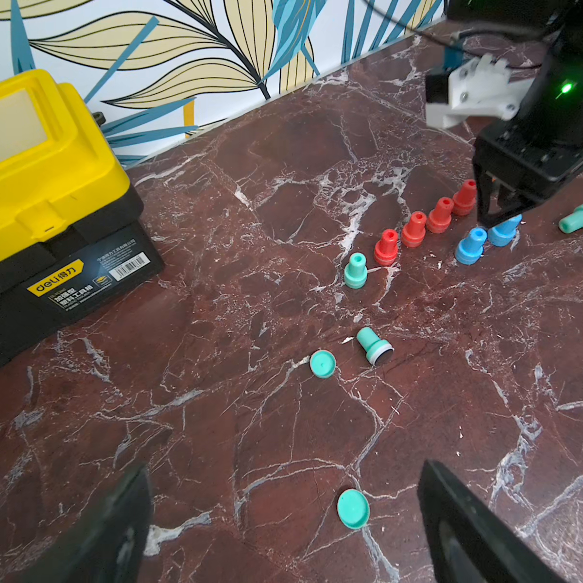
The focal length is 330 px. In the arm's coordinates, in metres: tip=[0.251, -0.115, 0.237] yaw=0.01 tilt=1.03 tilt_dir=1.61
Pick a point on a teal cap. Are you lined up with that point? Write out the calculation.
Teal cap: pixel (351, 501)
Where the gripper would land if it went straight down: (301, 498)
Offset right in the picture ≈ 0.044 m
Offset up in the picture ≈ -0.001 m
Picture right, in the arm's axes = (cos(yaw), sin(yaw)) = (cos(0.01), sin(0.01)) = (1.000, 0.010)
Picture up, in the arm's axes = (-sin(yaw), cos(yaw)) = (-0.010, 1.000)
Move = offset right · picture right + offset up · picture up = 0.044 · (1.000, 0.010) + (-0.001) · (-0.010, 1.000) = (0.044, -0.001) m
Target = tip + move = (0.251, -0.115) + (0.044, -0.001) = (0.295, -0.116) m
Length of the move = √(0.044² + (-0.001)²) = 0.044 m
Lined up (within 0.02 m)? 0.044 ≥ 0.02, so no
